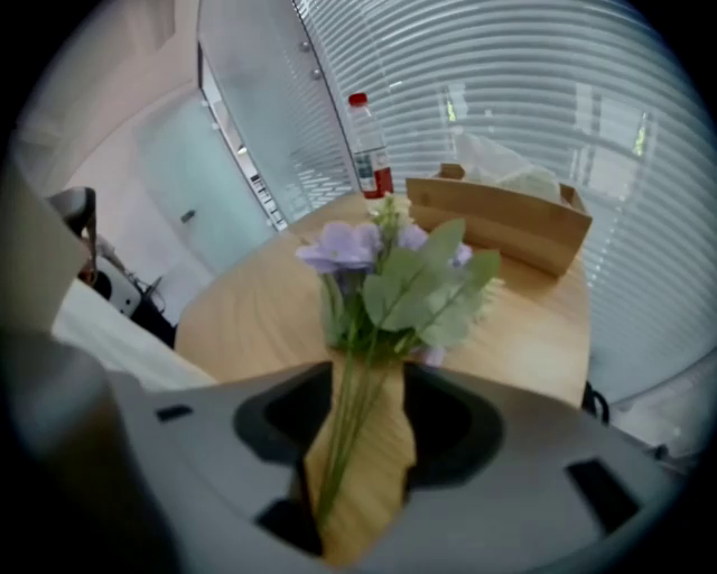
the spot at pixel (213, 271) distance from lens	169.1 centimeters
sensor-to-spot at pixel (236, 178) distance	148.6 centimeters
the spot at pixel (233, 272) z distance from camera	34.7 centimeters
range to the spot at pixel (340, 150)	42.4 centimeters
